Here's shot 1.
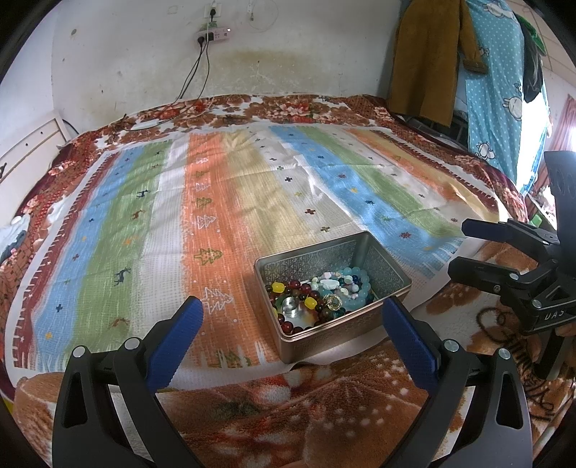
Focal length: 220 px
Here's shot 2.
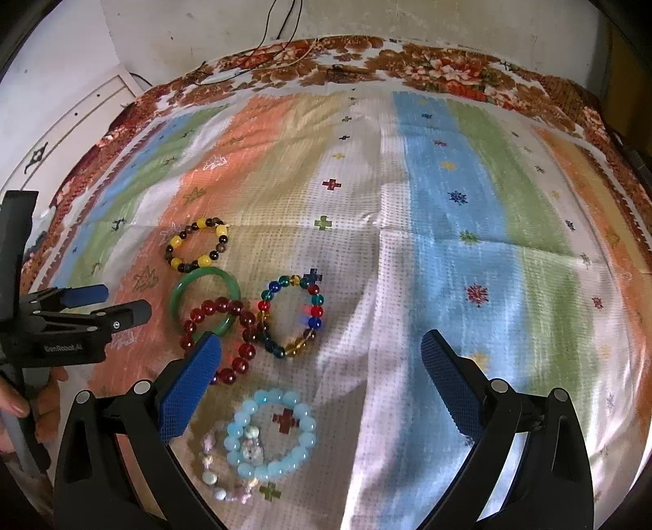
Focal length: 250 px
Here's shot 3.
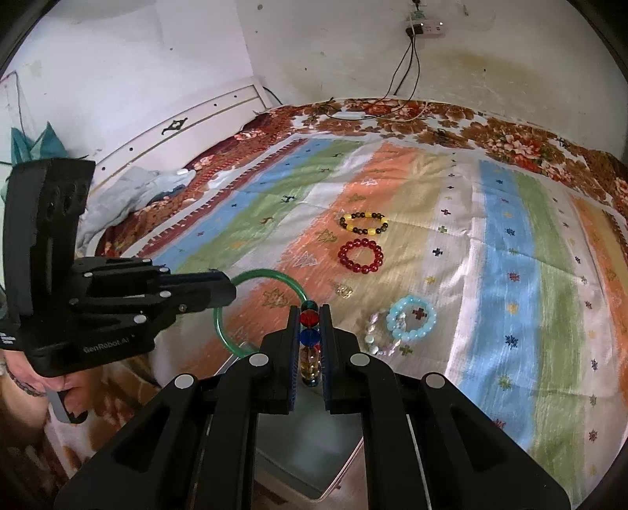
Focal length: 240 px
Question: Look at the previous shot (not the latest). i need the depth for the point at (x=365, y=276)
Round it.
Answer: 0.20m

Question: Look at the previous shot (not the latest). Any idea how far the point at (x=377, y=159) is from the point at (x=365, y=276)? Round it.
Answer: 0.17m

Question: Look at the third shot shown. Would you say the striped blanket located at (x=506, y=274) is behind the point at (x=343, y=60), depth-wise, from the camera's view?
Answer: no

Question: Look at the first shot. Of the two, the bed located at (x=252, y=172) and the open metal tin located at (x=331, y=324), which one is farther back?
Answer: the bed

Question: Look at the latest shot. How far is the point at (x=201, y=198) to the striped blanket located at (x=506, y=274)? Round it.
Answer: 0.76m

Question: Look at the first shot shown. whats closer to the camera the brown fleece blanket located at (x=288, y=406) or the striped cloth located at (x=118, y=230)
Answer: the brown fleece blanket

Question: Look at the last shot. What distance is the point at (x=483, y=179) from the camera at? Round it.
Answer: 0.49m

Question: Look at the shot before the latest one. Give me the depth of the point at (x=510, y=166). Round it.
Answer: 0.27m

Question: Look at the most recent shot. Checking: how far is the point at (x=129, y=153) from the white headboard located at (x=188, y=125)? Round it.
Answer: 0.32m

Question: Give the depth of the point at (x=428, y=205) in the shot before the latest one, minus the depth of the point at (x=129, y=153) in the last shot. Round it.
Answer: -0.49m

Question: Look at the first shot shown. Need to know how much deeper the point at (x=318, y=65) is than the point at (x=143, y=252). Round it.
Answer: 0.72m

